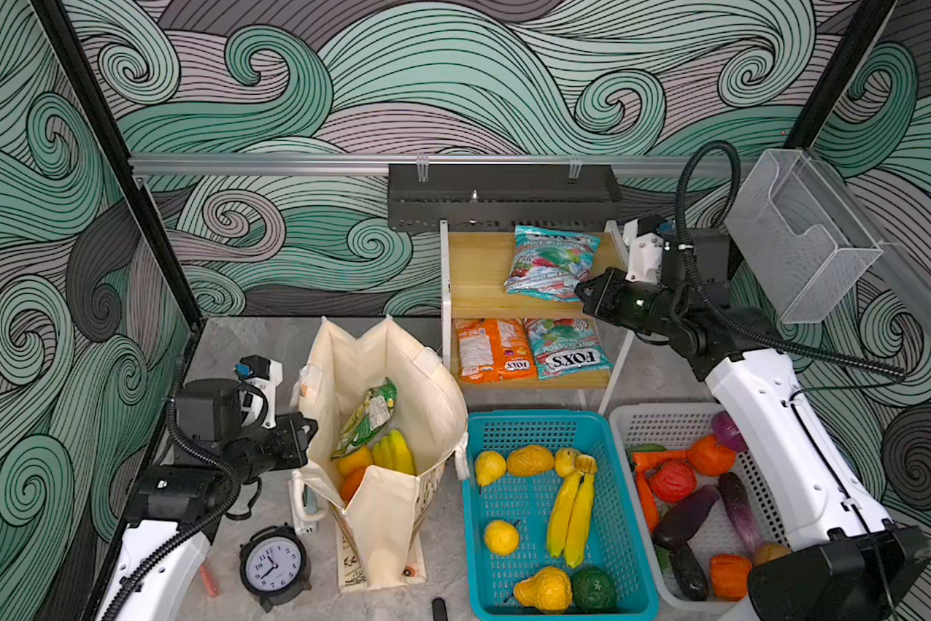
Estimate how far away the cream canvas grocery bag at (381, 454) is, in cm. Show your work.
Physical span ≈ 42.8 cm
Opposite edges: (381, 320), (381, 588)
Apparent span = 588 - 320 = 268 px
Focal length ≈ 530 px
Depth = focal length · physical span / apparent span = 530 · 42.8 / 268 = 84.6 cm
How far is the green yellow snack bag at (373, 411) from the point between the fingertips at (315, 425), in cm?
19.3
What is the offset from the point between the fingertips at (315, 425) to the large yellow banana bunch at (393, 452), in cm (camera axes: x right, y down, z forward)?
10.2, 6.6, 16.8
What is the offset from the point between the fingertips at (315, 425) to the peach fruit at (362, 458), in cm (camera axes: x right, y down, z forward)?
4.6, 7.9, 18.0
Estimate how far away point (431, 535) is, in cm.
90.8
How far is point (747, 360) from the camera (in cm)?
50.8
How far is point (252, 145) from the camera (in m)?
0.961
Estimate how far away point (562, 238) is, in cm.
84.1
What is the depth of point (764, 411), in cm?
48.4
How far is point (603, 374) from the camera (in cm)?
93.0
